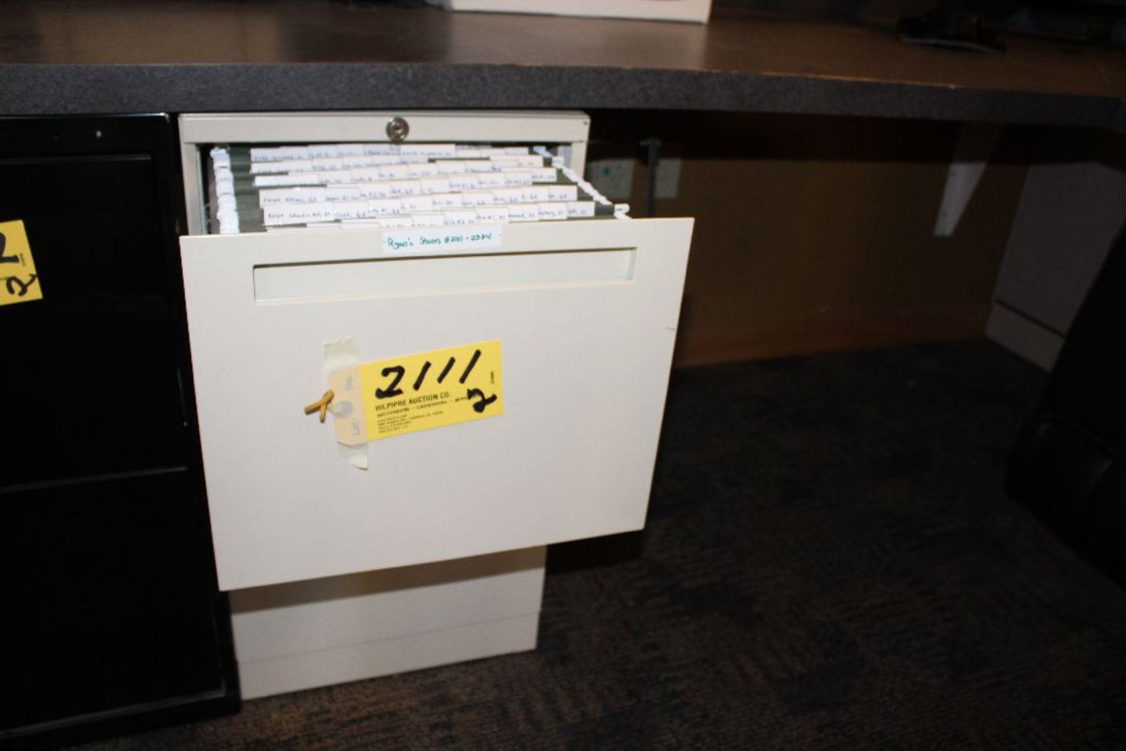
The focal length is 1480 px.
Query: The white file tab label at pixel 443,240 — depth? Round it.
Result: ~4 ft
Query: How far does the camera sit from the surface at 506,369? Round it.
Result: ~4 ft
Query: Find the distance between the surface at 1107,327 and the white file tab label at pixel 443,240. Round it.
Result: ~3 ft
Query: how far away is the masking tape strip at pixel 347,400 from the camera in this shot
Round it.
Result: ~4 ft
Query: Give me the range from the camera to the surface at 301,131. Round it.
Result: ~4 ft
